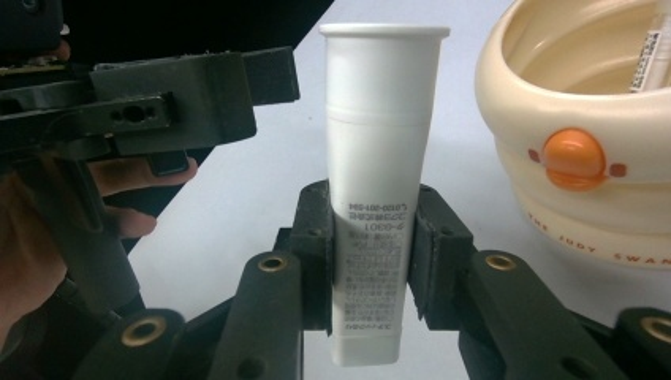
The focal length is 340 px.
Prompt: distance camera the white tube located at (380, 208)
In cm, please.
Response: 7.9 cm.

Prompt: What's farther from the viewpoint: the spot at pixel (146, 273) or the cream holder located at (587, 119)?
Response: The spot at pixel (146, 273).

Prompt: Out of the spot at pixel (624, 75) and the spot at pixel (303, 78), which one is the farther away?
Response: The spot at pixel (303, 78).

